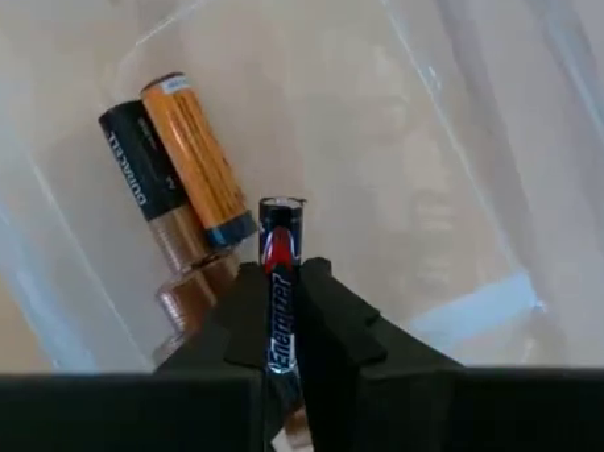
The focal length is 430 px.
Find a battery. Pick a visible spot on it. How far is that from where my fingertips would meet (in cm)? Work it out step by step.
Where the fingertips would meet: at (281, 287), depth ≈ 10.9 cm
Battery: at (169, 98), depth ≈ 13.2 cm
Ahead = object depth − fingertip depth = 13.2 − 10.9 = 2.3 cm
Right of the fingertips ≈ -3.2 cm
Down from the fingertips ≈ -5.4 cm
Total distance = √(ahead² + right² + down²) = √(2.3² + (-3.2)² + (-5.4)²) = 6.7 cm
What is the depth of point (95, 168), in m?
0.144
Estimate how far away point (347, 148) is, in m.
0.161
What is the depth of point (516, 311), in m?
0.166
